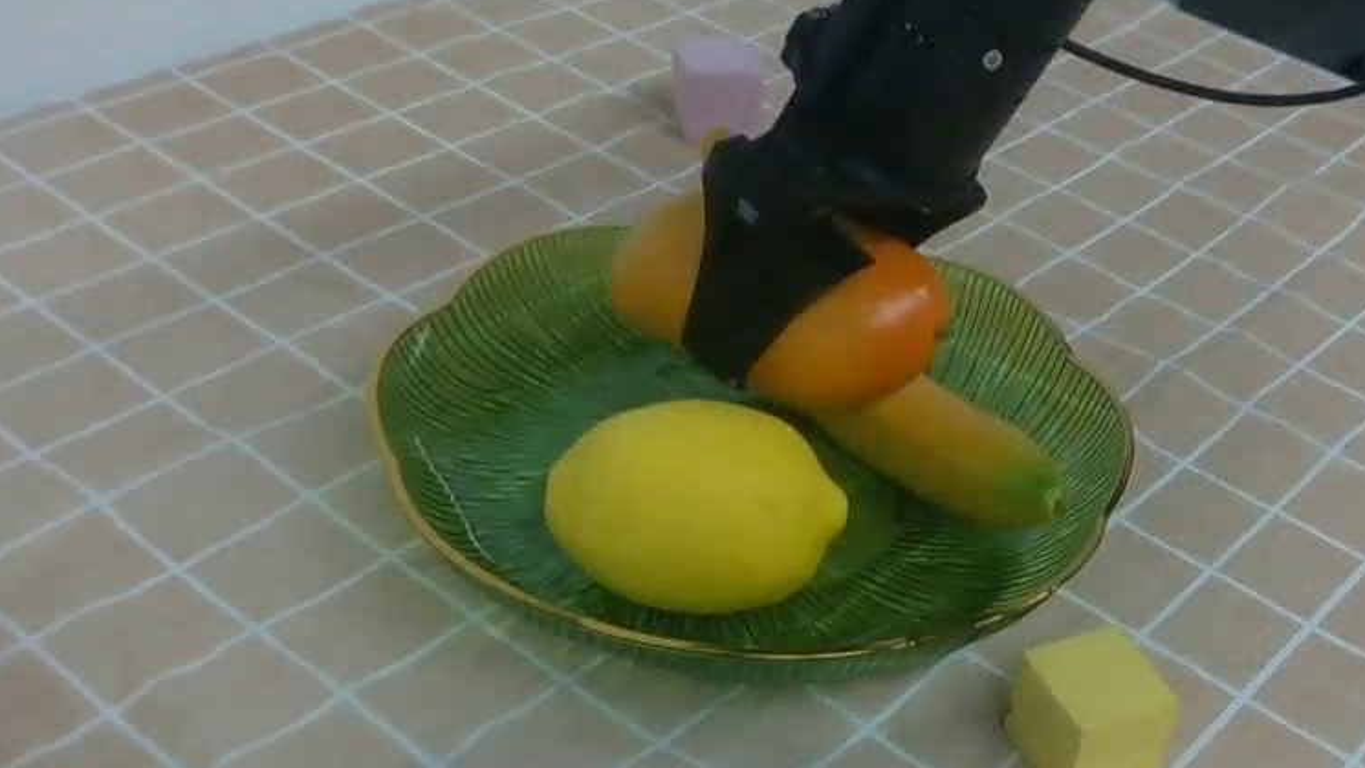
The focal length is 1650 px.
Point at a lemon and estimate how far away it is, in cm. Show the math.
Pixel: (697, 503)
Opposite edges: (545, 506), (847, 506)
Size in the image = 847 − 545 = 302 px
Actual size ≈ 9.1 cm
Distance from the camera = focal length × actual size ÷ size in the image = 1650 × 9.1 ÷ 302 = 49.7 cm
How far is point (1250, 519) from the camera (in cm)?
60.2
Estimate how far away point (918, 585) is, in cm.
54.6
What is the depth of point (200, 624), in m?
0.495
